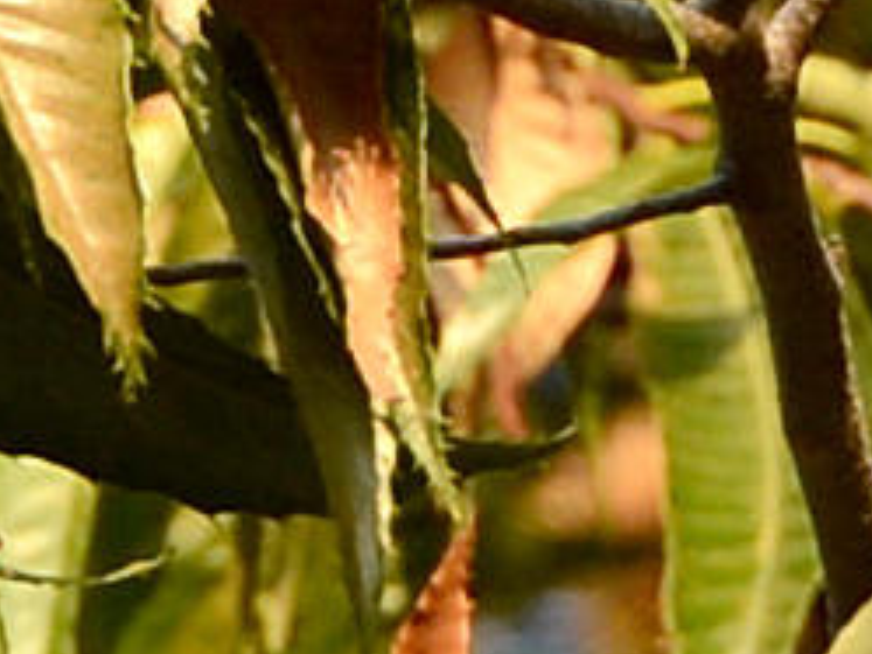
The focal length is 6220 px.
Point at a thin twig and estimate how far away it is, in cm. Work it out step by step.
Position in the image: (499, 239)
Opposite edges: (155, 281), (723, 204)
Size in the image = sqrt((723 - 155)^2 + (281 - 204)^2) = 573 px
Real size ≈ 7.1 cm
Depth = focal length * real size / size in the image = 6220 * 7.1 / 573 = 77.1 cm
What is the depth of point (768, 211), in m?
0.770
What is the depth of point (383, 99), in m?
0.676
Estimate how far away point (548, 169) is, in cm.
97.5
